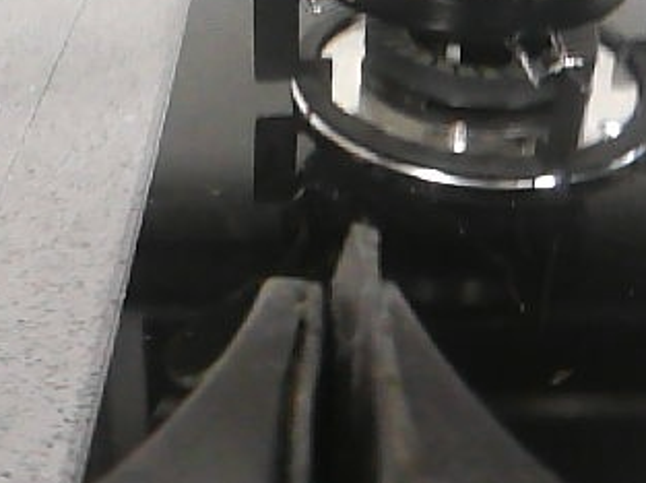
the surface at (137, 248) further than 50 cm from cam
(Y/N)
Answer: N
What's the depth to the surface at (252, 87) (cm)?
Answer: In camera coordinates, the surface at (252, 87) has a depth of 49 cm.
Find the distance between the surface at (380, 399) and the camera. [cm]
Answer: In this image, the depth of the surface at (380, 399) is roughly 9 cm.
